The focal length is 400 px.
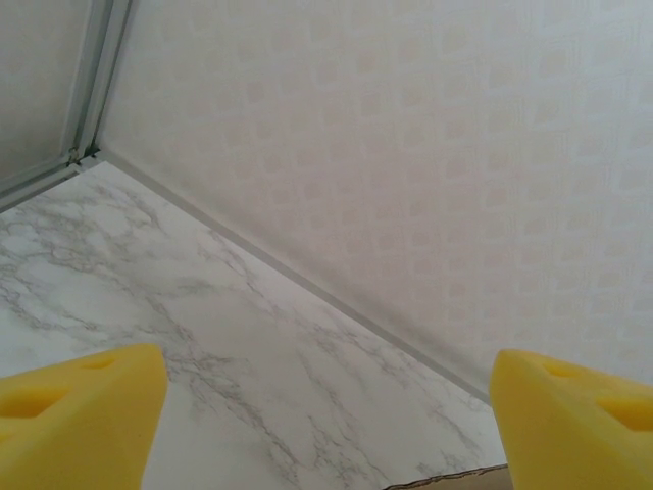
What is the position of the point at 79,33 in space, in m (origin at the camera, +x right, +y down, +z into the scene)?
(-0.283, -0.242, 0.455)

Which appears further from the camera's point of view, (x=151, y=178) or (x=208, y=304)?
(x=151, y=178)

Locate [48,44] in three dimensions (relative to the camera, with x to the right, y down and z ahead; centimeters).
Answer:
(-29.7, -21.3, 42.4)

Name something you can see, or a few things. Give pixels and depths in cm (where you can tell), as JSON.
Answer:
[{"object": "patterned wall", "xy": [408, 153], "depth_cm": 49.2}, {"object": "paper box", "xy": [454, 478]}, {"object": "marble table", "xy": [204, 327], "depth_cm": 45.6}]

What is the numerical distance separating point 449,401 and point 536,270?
0.231 meters

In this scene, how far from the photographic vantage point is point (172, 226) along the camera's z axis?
1.763 ft

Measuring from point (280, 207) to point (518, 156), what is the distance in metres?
0.317

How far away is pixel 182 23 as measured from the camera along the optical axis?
475mm

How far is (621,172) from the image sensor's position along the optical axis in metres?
0.445

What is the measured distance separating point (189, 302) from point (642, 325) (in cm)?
60.0

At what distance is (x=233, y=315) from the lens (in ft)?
1.606

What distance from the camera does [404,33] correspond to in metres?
0.425

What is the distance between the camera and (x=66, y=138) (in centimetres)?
54.4

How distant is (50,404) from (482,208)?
506mm

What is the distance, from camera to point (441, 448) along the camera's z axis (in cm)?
52.2

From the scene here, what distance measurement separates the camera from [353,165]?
51.7 cm

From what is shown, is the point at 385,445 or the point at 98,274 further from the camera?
the point at 385,445

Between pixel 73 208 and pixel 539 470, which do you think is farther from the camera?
pixel 73 208
